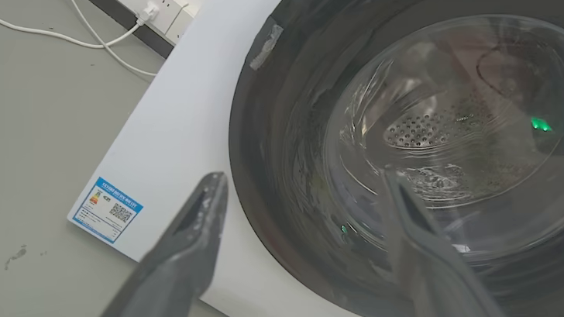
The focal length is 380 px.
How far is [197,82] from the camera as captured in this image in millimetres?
431

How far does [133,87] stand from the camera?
96.7cm

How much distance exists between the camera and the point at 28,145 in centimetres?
69.1

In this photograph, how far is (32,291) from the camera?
547 mm

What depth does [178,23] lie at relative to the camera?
1.063 meters

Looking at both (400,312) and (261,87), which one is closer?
(261,87)

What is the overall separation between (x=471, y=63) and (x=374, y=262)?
0.269 meters

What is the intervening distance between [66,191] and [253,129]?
1.443 ft

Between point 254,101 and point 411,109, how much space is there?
0.615 ft

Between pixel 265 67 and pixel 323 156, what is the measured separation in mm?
131

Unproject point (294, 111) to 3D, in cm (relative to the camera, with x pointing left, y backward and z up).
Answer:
(-1.3, -40.2, 4.9)

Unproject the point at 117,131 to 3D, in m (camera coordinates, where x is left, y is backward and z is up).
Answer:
(0.352, -0.844, 0.059)

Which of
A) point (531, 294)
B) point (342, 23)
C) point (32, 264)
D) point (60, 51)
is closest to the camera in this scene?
point (342, 23)

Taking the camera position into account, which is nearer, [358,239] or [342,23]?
[342,23]

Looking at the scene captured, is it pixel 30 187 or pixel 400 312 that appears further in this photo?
pixel 30 187

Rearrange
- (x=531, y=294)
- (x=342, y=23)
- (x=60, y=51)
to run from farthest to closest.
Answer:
(x=60, y=51)
(x=531, y=294)
(x=342, y=23)

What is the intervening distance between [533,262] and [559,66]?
0.804ft

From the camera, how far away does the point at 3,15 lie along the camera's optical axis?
0.856m

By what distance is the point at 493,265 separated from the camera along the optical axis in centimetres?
47.0

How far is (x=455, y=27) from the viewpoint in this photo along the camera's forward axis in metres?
0.353

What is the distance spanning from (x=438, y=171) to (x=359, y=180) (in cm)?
10.2

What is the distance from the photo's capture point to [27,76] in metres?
0.790

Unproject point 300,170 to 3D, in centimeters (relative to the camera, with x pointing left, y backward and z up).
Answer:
(-2.1, -44.6, -1.4)
